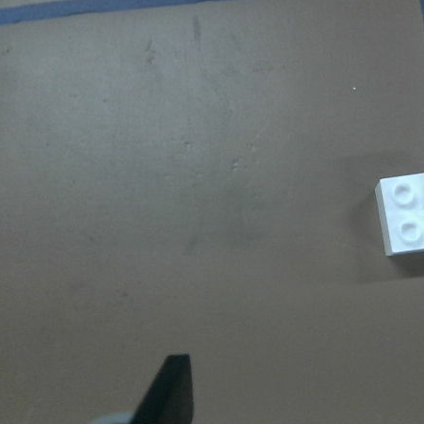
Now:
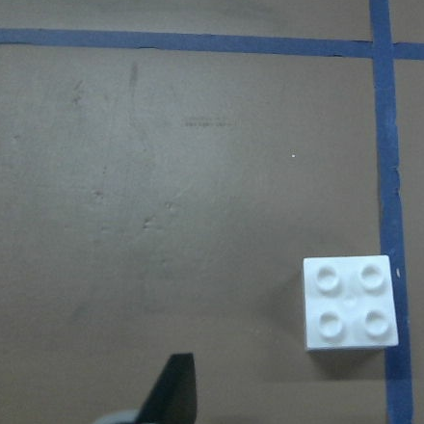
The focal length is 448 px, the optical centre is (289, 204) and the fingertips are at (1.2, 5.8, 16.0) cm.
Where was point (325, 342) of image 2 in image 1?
[407, 247]
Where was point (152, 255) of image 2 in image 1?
[244, 191]
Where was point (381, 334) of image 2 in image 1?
out of view
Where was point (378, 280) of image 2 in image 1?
out of view
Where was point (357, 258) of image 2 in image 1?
out of view
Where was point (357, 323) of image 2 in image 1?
out of view
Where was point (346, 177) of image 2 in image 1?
[405, 102]
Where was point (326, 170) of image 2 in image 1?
[386, 97]
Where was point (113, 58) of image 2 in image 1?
[174, 15]
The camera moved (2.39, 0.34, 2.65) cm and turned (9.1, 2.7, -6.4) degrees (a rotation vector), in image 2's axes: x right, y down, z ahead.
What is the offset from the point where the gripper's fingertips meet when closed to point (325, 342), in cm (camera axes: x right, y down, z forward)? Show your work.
Match in image 1: (407, 247)
Lens distortion: small
Corrected for the turn = (407, 247) rotated by (-9.1, -2.7, 6.4) degrees = (378, 332)
Parallax in x = 378 - 325 = 53 px
Pixels from centre = 378 - 289 = 89 px
Depth = (focal length * move right - pixels from centre * move ahead) / parallax = (448 * 2.39 - 89 * 2.65) / 53 = (1070.72 - 235.85) / 53 = 834.87 / 53 = 15.8 cm
Right of the camera = (x - centre x) * depth / focal length = (325 - 289) * 15.8 / 448 = 1.3 cm
Down from the camera = (y - centre y) * depth / focal length = (342 - 204) * 15.8 / 448 = 4.9 cm
Offset = (right, down, depth) - fingertips = (1.3, 4.9, 15.8) - (1.2, 5.8, 16.0) = (0.1, -0.9, -0.2) cm
Between the fingers? yes
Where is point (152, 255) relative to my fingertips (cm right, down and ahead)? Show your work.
Match in image 1: (244, 191)
Lens distortion: small
Corrected for the turn = (244, 191) rotated by (-9.1, -2.7, 6.4) degrees = (220, 256)
Parallax in x = 220 - 152 = 68 px
Pixels from centre = 220 - 289 = -69 px
Depth = (focal length * move right - pixels from centre * move ahead) / parallax = (448 * 2.39 - (-69) * 2.65) / 68 = (1070.72 - (-182.85)) / 68 = 1253.57 / 68 = 18.4 cm
Right of the camera = (x - centre x) * depth / focal length = (152 - 289) * 18.4 / 448 = -5.6 cm
Down from the camera = (y - centre y) * depth / focal length = (255 - 204) * 18.4 / 448 = 2.1 cm
Offset = (right, down, depth) - fingertips = (-5.6, 2.1, 18.4) - (1.2, 5.8, 16.0) = (-6.8, -3.7, 2.4) cm
Between the fingers? no
